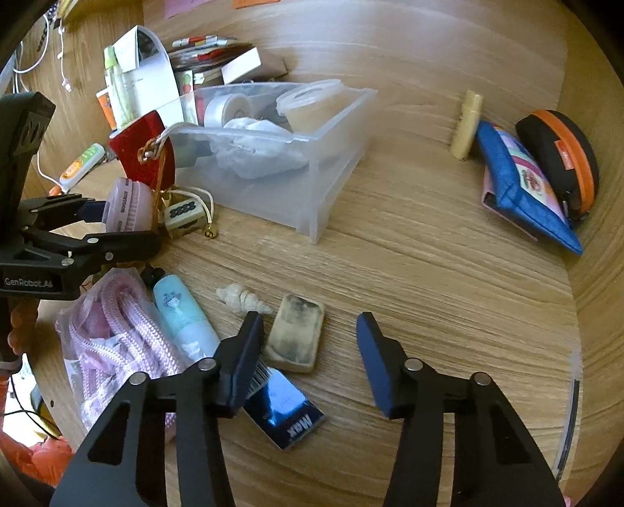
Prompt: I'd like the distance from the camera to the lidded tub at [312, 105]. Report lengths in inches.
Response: 6.8 inches.

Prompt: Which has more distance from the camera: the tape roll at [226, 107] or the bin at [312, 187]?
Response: The tape roll.

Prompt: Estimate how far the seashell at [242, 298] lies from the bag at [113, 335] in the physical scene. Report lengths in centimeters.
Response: 8.1 centimeters.

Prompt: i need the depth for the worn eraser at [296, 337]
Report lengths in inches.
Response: 4.7 inches.

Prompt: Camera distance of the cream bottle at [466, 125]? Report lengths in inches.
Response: 8.7 inches.

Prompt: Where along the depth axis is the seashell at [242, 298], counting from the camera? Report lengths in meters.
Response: 0.132 meters.

